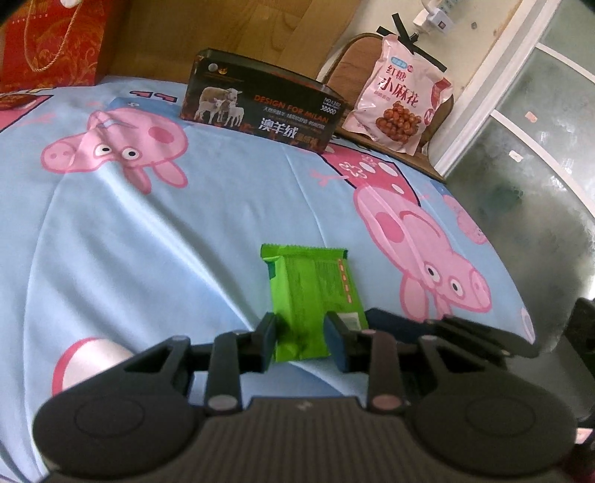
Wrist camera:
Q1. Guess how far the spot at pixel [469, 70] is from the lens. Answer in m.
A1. Approximately 0.535 m.

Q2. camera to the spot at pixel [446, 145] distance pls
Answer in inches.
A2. I'd say 26.4 in.

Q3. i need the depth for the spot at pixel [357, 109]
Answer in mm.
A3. Somewhere near 507 mm.

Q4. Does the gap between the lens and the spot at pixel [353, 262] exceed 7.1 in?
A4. Yep

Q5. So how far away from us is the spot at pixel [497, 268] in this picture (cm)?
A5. Depth: 42.0 cm.

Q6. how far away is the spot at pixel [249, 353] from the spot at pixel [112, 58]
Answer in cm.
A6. Estimated: 55.4 cm.

